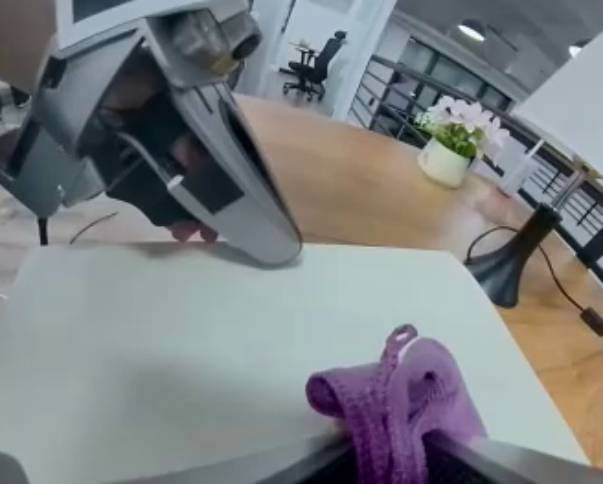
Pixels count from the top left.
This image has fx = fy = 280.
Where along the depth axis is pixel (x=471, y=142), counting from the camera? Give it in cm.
51.5 cm

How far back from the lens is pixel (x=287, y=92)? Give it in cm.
429.1 cm

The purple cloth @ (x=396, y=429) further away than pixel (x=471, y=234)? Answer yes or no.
no

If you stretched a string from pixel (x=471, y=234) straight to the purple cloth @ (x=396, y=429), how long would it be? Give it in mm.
445 mm

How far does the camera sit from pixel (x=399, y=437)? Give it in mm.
79 mm

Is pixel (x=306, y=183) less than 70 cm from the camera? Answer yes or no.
yes

